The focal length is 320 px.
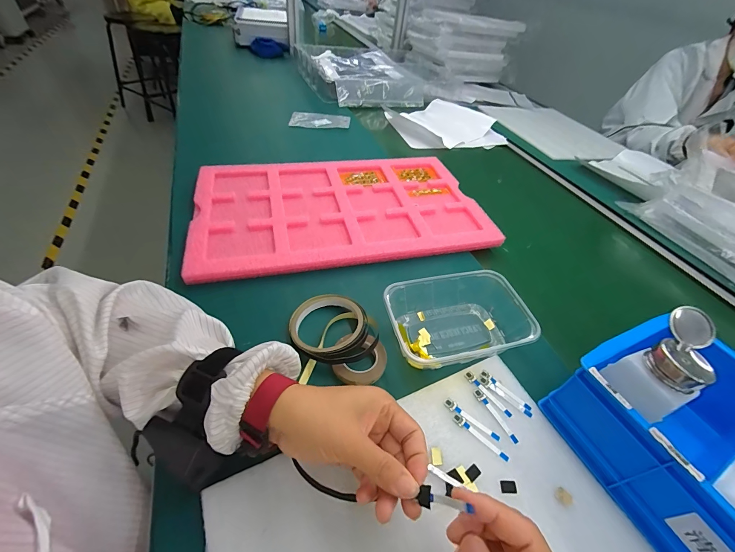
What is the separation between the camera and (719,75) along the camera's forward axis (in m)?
1.01

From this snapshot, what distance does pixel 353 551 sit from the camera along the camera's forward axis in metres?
0.26

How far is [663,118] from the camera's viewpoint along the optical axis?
96.3 centimetres

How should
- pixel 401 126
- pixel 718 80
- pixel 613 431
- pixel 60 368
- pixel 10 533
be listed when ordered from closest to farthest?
pixel 10 533 < pixel 60 368 < pixel 613 431 < pixel 401 126 < pixel 718 80

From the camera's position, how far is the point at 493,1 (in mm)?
1392

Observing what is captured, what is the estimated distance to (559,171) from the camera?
83.9cm

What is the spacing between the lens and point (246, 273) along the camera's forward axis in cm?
44.4

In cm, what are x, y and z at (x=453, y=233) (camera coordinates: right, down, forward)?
(14.2, -7.0, 53.3)

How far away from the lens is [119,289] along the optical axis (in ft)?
1.07

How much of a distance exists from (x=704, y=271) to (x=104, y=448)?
0.92m

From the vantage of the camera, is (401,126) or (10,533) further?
(401,126)

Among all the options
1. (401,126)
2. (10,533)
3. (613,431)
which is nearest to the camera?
(10,533)

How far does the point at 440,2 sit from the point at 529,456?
5.585 feet

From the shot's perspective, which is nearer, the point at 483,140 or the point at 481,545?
the point at 481,545

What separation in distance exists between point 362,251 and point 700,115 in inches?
53.27

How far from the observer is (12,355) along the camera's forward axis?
0.23 metres

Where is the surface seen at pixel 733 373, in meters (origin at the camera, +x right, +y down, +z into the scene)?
(0.397, 0.106, 0.351)

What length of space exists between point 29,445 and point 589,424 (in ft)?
1.50

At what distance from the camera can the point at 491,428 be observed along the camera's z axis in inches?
13.02

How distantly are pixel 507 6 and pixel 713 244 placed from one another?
1451 millimetres

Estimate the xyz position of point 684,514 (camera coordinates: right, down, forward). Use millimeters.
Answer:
(249, 187, 254)

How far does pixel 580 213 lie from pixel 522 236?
0.27 meters

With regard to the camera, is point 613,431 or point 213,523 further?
point 613,431
